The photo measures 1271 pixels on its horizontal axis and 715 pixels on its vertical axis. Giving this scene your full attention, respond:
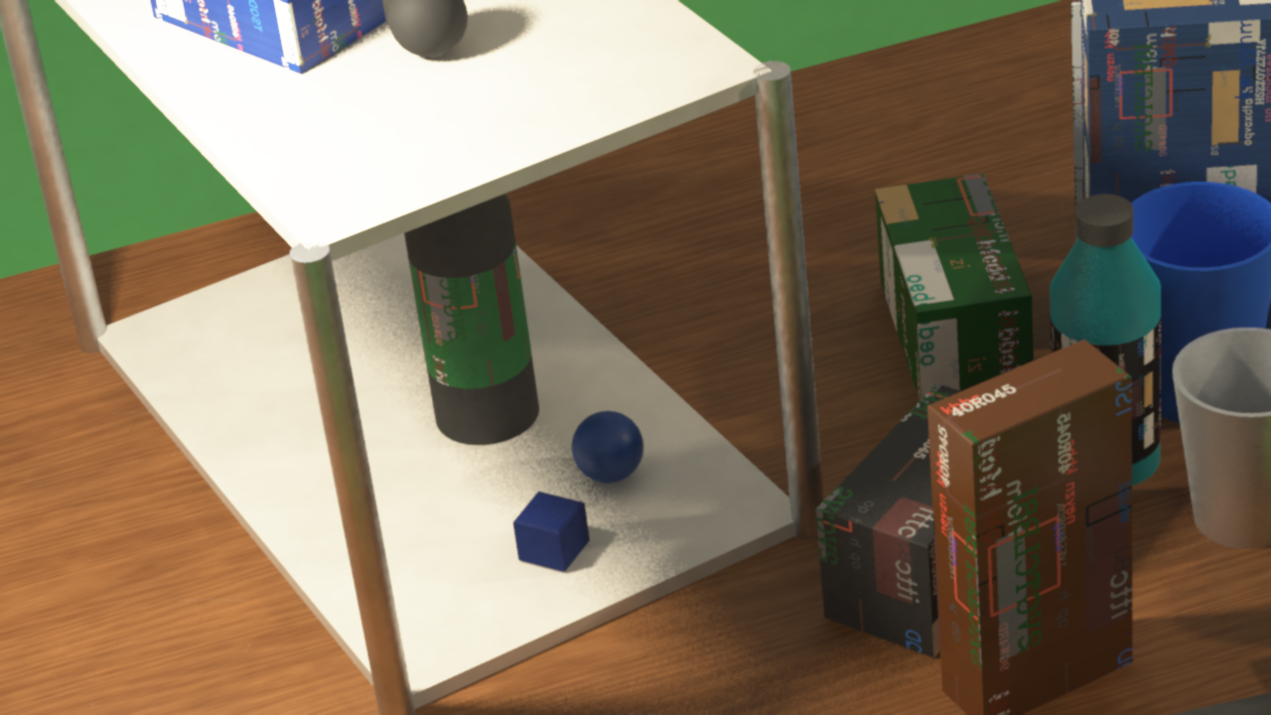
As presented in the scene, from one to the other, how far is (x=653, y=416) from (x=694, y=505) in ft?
0.285

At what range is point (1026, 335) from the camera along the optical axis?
174.7 centimetres

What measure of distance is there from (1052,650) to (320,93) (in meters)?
0.455

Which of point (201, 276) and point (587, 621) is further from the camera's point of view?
point (201, 276)

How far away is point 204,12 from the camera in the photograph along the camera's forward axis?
159.2 centimetres

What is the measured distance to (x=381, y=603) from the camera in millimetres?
1545

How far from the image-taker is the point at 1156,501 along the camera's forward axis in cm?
168.1

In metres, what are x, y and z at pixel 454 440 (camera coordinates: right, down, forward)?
(-0.103, 0.047, 1.769)

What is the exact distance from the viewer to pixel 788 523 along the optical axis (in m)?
1.680

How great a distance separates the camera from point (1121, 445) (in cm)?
149.4

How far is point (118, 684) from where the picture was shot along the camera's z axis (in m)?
1.641

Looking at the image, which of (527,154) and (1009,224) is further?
(1009,224)

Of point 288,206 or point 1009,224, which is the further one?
point 1009,224

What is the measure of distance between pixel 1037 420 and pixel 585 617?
0.298m

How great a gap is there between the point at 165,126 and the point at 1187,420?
6.838 feet

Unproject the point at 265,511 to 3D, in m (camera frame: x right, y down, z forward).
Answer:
(-0.205, 0.086, 1.733)

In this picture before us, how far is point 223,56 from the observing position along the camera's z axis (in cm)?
158.7

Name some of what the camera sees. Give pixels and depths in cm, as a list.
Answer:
- block (551, 531): 165.0 cm
